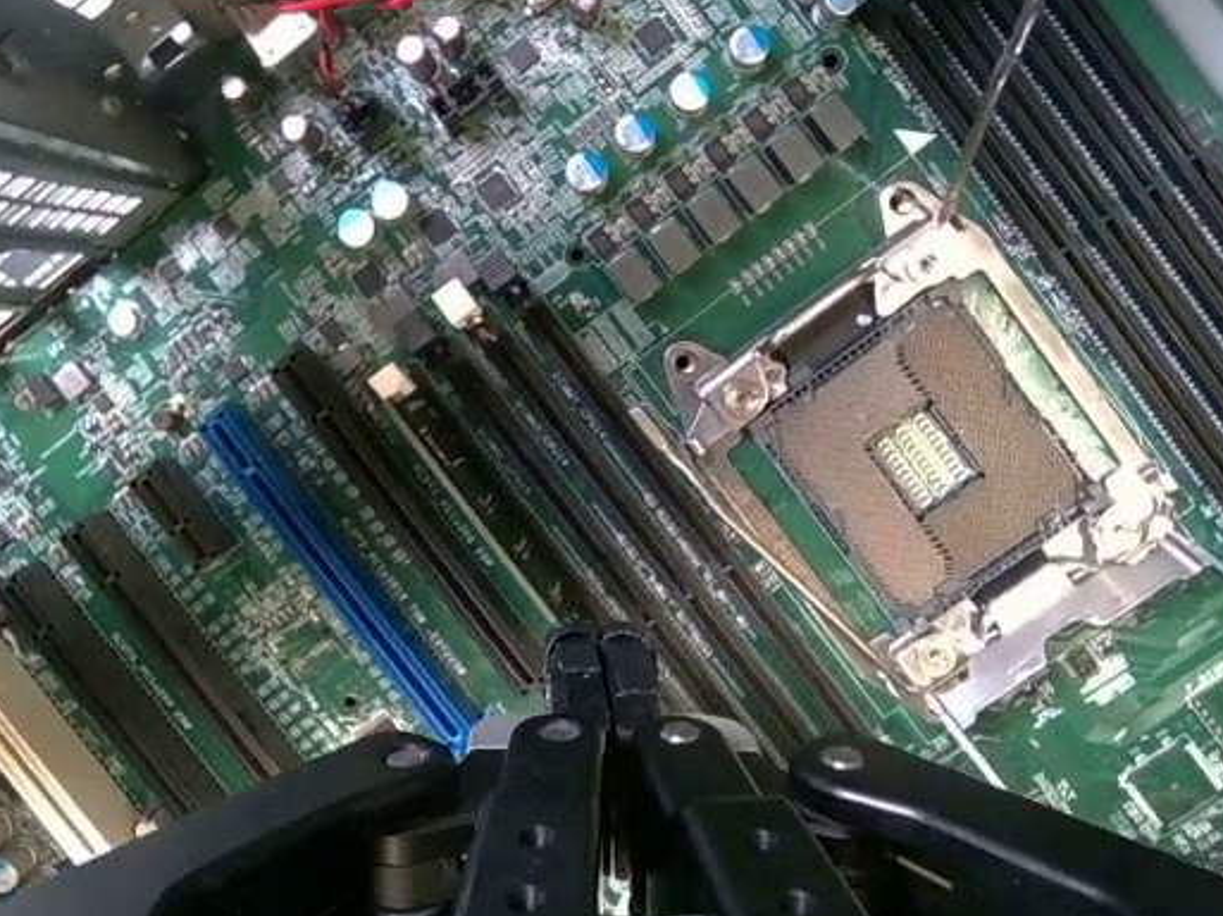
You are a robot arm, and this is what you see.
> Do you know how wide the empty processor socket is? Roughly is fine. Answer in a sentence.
In reality, the empty processor socket is 5 cm wide.
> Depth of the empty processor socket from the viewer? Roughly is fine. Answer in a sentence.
The empty processor socket lies at roughly 20 cm from the camera.
